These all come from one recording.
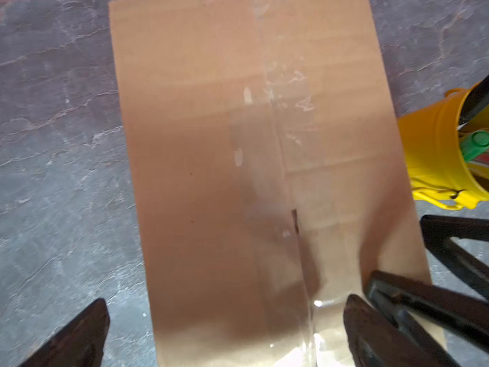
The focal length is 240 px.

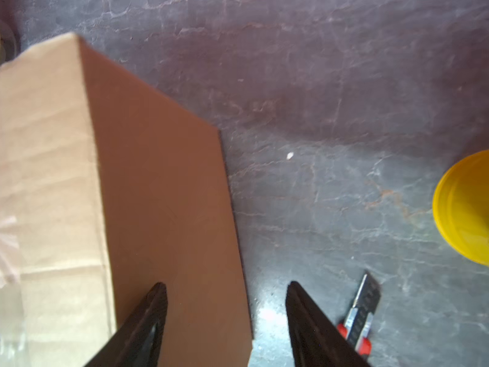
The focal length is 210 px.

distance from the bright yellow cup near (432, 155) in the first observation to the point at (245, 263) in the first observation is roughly 20.2 cm
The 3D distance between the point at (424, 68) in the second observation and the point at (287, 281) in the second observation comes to 22.9 cm.
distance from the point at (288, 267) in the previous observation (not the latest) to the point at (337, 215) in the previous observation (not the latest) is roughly 3.2 cm
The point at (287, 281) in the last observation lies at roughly 22.9 cm from the camera.
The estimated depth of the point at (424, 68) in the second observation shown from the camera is 20.2 cm.
